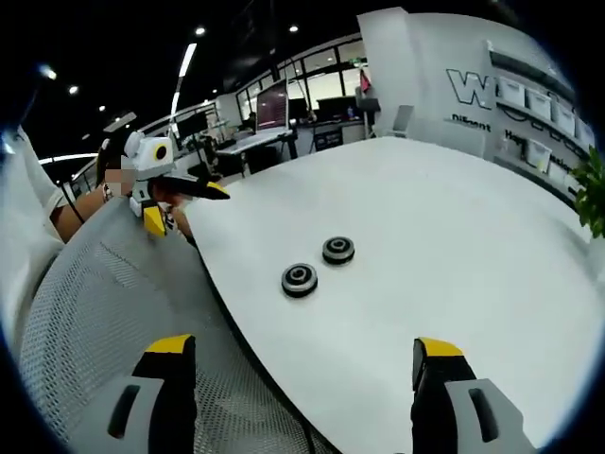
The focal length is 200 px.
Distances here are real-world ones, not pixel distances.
> What distance is there between the spot at pixel [227, 239] and the spot at pixel [181, 130]?
3221 mm
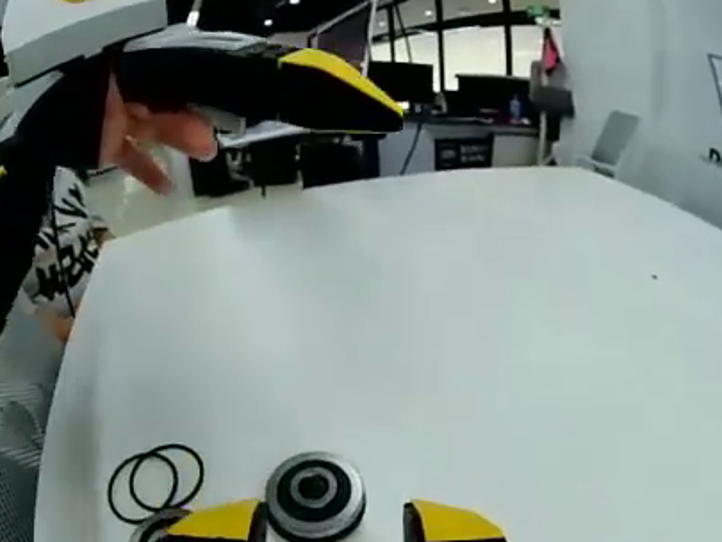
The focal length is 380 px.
> What distance is there between the spot at pixel [562, 245] and the spot at pixel [211, 530]?
452 mm
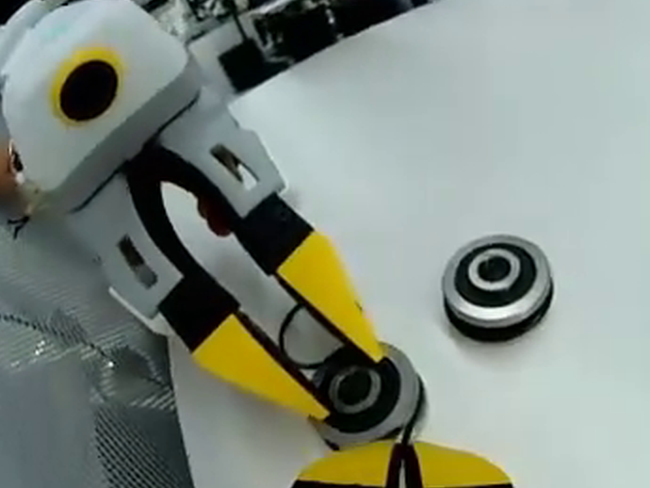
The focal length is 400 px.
> What distance is there between the spot at pixel [511, 455] and the spot at pixel [355, 81]?
380 mm
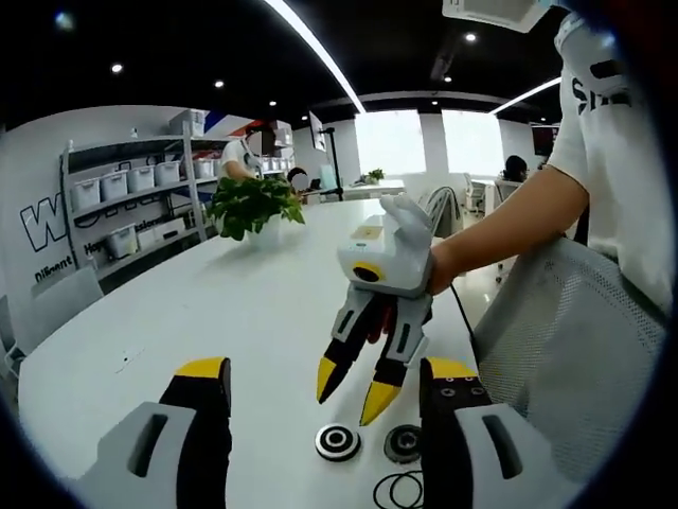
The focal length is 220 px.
> What distance is there between the spot at pixel [416, 160] and the spot at pixel [417, 235]?
5880 mm
